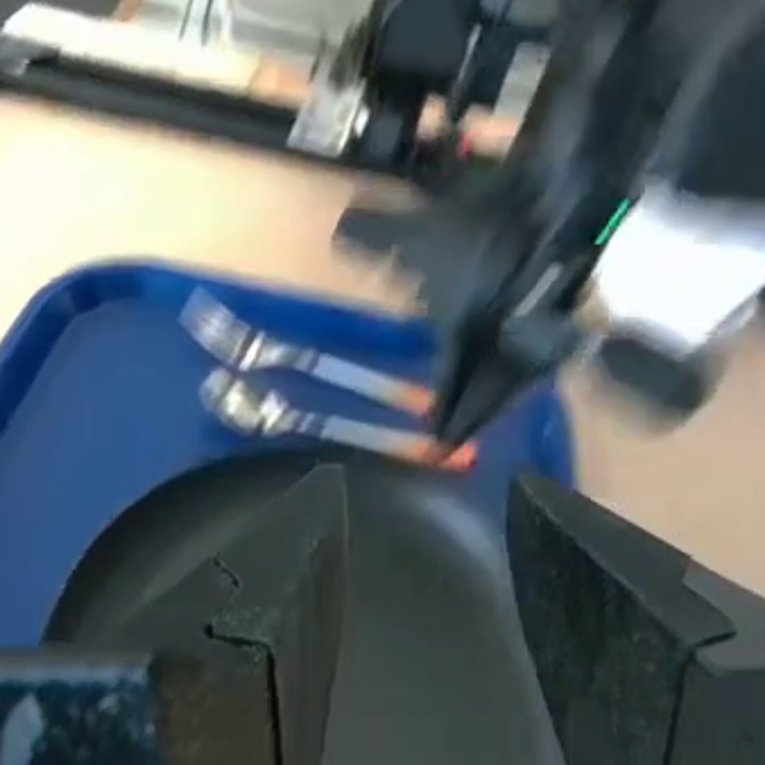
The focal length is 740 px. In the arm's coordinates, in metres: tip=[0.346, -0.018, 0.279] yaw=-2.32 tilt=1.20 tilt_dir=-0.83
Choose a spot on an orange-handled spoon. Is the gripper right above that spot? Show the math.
Orange-handled spoon: pixel (311, 424)
Where the gripper would land: below the picture
Gap right in the picture ≈ 0.012 m
Gap up in the picture ≈ 0.279 m
Picture right, in the arm's axes = (cos(yaw), sin(yaw)) = (cos(-2.32), sin(-2.32)) = (-0.681, -0.732)
Picture up, in the arm's axes = (-sin(yaw), cos(yaw)) = (0.732, -0.681)
Move = gap right * picture right + gap up * picture up = 0.012 * (-0.681, -0.732) + 0.279 * (0.732, -0.681) = (0.196, -0.199) m
New position = tip + move = (0.346, -0.018) + (0.196, -0.199) = (0.542, -0.217) m
Length of the move = sqrt(0.196^2 + (-0.199)^2) = 0.279 m
Lined up (within 0.02 m)? 0.279 >= 0.02, so no
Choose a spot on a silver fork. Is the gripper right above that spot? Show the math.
Silver fork: pixel (277, 358)
Where the gripper would land: below the picture
Gap right in the picture ≈ -0.017 m
Gap up in the picture ≈ 0.345 m
Picture right, in the arm's axes = (cos(yaw), sin(yaw)) = (cos(-2.32), sin(-2.32)) = (-0.681, -0.732)
Picture up, in the arm's axes = (-sin(yaw), cos(yaw)) = (0.732, -0.681)
Move = gap right * picture right + gap up * picture up = -0.017 * (-0.681, -0.732) + 0.345 * (0.732, -0.681) = (0.264, -0.223) m
New position = tip + move = (0.346, -0.018) + (0.264, -0.223) = (0.610, -0.241) m
Length of the move = sqrt(0.264^2 + (-0.223)^2) = 0.346 m
Lined up (within 0.02 m)? 0.346 >= 0.02, so no
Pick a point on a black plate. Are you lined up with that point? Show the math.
Black plate: pixel (424, 578)
Where the gripper would land: below the picture
Gap right in the picture ≈ 0.078 m
Gap up in the picture ≈ 0.154 m
Picture right, in the arm's axes = (cos(yaw), sin(yaw)) = (cos(-2.32), sin(-2.32)) = (-0.681, -0.732)
Picture up, in the arm's axes = (-sin(yaw), cos(yaw)) = (0.732, -0.681)
Move = gap right * picture right + gap up * picture up = 0.078 * (-0.681, -0.732) + 0.154 * (0.732, -0.681) = (0.060, -0.162) m
New position = tip + move = (0.346, -0.018) + (0.060, -0.162) = (0.406, -0.180) m
Length of the move = sqrt(0.060^2 + (-0.162)^2) = 0.173 m
Lined up (within 0.02 m)? 0.173 >= 0.02, so no
